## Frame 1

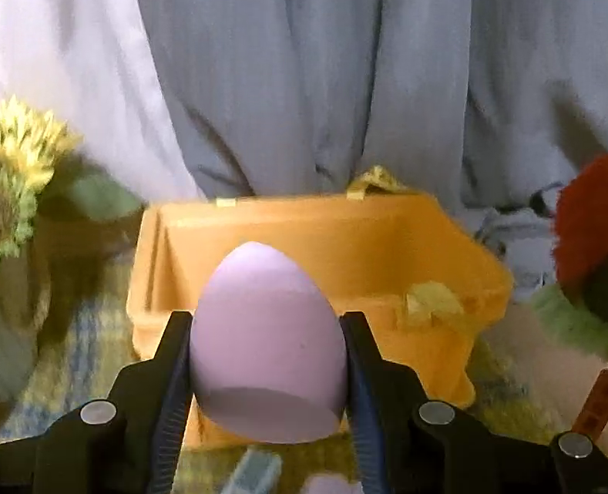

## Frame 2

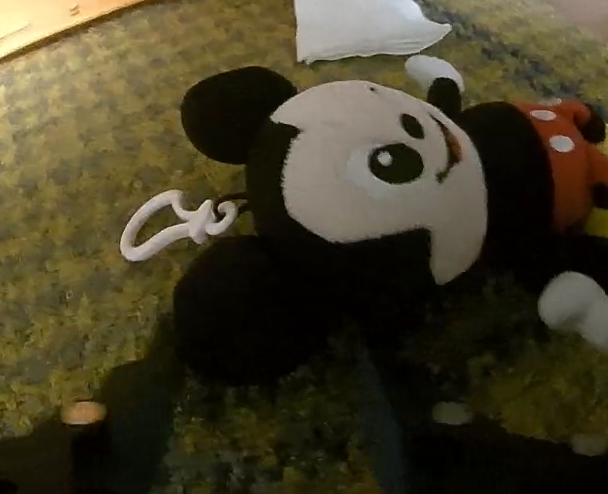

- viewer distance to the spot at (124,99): 198 mm
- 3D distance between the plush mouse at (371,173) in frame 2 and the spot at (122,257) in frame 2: 90 mm
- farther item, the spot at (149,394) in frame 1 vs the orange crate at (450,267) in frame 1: the orange crate at (450,267) in frame 1
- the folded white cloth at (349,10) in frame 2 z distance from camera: 220 mm
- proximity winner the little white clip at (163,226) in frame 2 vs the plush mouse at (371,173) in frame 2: the plush mouse
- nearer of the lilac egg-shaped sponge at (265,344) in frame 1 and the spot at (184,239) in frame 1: the lilac egg-shaped sponge at (265,344) in frame 1
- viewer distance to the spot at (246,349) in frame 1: 101 mm
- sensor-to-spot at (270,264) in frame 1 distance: 116 mm
